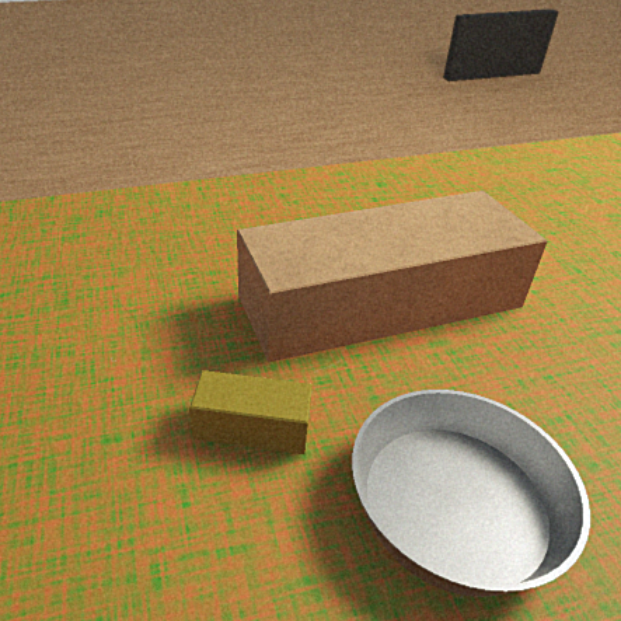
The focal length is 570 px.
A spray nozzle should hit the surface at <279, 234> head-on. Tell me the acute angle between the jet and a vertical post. about 0 degrees
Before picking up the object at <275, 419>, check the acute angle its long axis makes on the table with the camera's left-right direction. about 5 degrees
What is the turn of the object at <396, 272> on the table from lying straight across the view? about 21 degrees
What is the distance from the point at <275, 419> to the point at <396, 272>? about 0.100 metres
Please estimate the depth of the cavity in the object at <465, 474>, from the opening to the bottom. about 0.018 metres
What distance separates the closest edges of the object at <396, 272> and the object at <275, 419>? about 0.031 metres
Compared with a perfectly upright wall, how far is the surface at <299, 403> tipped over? about 90 degrees
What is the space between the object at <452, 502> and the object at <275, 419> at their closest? about 0.021 metres
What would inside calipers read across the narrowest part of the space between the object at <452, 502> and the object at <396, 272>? about 0.056 metres
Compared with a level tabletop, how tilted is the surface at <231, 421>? about 89 degrees
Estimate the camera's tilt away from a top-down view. about 50 degrees
